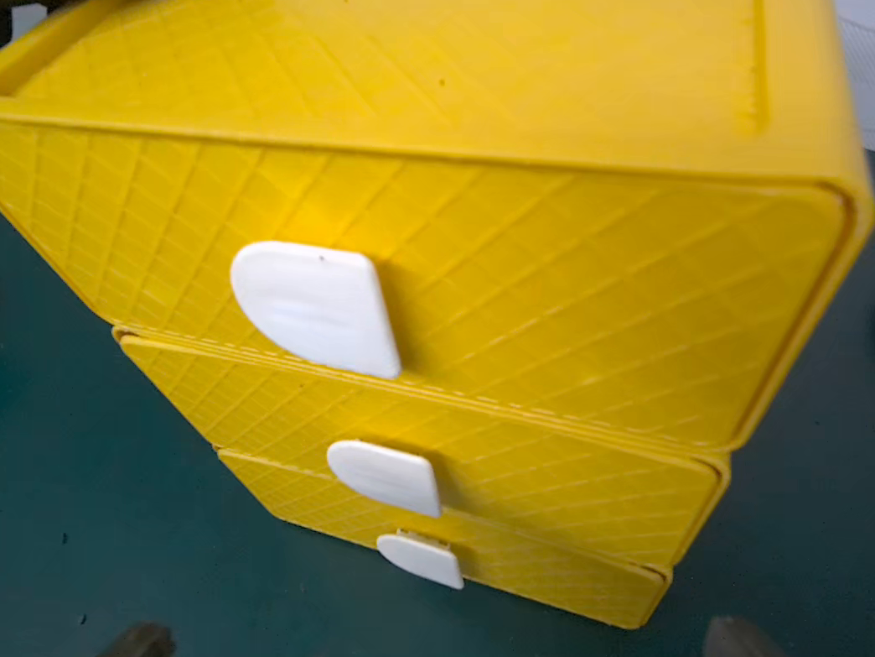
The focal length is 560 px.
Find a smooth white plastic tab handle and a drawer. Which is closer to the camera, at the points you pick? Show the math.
Smooth white plastic tab handle: at (311, 300), depth: about 12.7 cm
Drawer: at (596, 587), depth: about 22.1 cm
Comparison: 12.7 < 22.1
Answer: smooth white plastic tab handle
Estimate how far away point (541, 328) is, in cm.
11.8
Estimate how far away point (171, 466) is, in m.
0.334
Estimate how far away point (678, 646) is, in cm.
24.6
